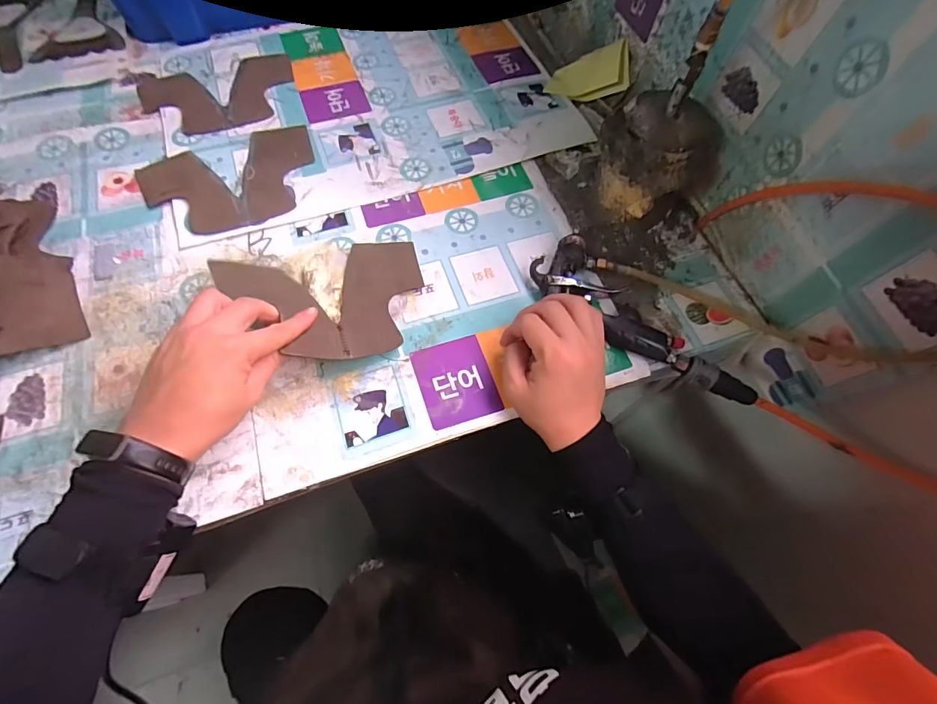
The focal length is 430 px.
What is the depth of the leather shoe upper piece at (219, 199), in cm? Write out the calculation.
Edge pixels: (145, 204), (314, 157)
Actual size ≈ 20.9 cm
Apparent size = √((314 − 145)² + (204 − 157)²) = 175 px
Distance from the camera = focal length × actual size / apparent size = 430 × 20.9 / 175 = 51.4 cm
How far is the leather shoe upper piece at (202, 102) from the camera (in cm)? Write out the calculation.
Edge pixels: (142, 106), (293, 80)
Actual size ≈ 20.8 cm
Apparent size = √((293 − 142)² + (106 − 80)²) = 153 px
Distance from the camera = focal length × actual size / apparent size = 430 × 20.8 / 153 = 58.5 cm
